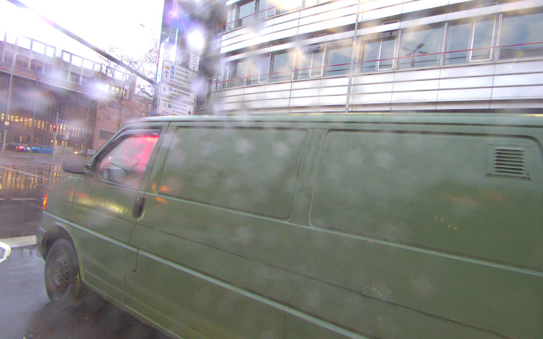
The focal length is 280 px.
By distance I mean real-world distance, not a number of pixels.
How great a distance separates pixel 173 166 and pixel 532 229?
200 centimetres

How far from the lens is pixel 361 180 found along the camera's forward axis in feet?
4.13

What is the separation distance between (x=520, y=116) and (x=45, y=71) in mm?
76387

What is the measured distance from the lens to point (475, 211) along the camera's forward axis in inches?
41.7

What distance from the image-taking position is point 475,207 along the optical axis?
3.44 feet

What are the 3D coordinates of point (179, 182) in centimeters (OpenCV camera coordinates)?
(-65, 4, 196)

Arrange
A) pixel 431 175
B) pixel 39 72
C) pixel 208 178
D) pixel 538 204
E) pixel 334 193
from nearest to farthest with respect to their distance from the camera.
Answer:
pixel 538 204
pixel 431 175
pixel 334 193
pixel 208 178
pixel 39 72

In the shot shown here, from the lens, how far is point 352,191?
137 centimetres

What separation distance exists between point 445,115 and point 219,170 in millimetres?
1232

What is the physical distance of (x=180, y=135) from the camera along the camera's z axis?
2121mm

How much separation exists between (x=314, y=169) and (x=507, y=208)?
762mm

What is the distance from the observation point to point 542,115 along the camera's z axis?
1.17m

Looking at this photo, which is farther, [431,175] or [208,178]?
[208,178]

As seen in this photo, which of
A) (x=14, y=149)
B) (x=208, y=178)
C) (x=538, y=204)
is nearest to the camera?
(x=538, y=204)

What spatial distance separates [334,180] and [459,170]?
50cm

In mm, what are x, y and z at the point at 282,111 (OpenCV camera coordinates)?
(58, -386, 1700)

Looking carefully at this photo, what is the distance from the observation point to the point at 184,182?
1.95 meters

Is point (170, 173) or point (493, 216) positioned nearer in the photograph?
point (493, 216)

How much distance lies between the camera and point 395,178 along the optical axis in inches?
52.6

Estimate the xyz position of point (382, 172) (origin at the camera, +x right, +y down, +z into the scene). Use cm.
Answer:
(53, -2, 136)

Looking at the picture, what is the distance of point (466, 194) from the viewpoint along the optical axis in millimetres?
1093

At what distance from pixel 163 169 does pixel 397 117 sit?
5.31ft

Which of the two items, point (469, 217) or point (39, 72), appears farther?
point (39, 72)
